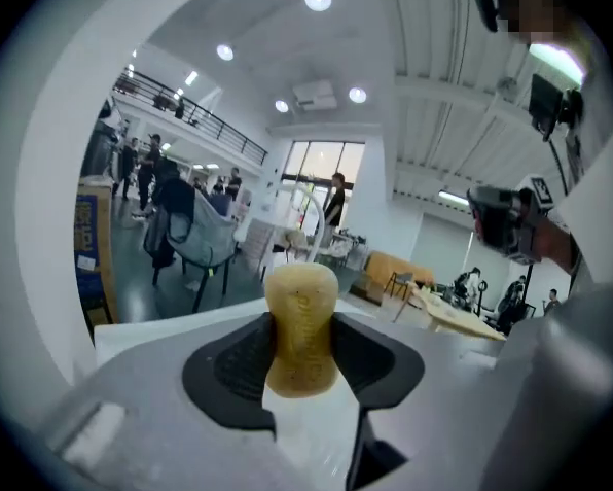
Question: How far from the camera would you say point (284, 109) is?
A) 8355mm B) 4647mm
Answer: B

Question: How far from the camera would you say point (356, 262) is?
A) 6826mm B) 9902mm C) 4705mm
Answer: C

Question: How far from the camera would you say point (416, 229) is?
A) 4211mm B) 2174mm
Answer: A

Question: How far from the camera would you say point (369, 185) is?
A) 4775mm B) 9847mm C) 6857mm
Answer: A

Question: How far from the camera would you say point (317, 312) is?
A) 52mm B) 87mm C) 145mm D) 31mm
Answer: B

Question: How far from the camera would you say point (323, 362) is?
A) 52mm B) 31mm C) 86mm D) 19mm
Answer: C

